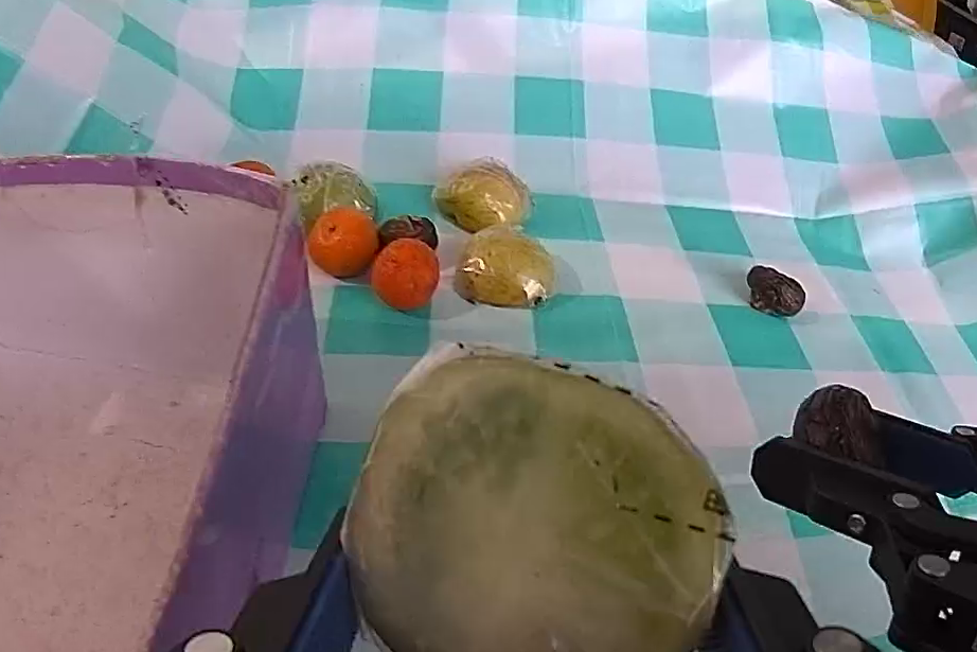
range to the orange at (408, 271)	34.5 cm.
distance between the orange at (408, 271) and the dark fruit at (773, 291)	22.4 cm.
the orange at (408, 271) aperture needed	3.6 cm.
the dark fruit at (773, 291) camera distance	39.2 cm.
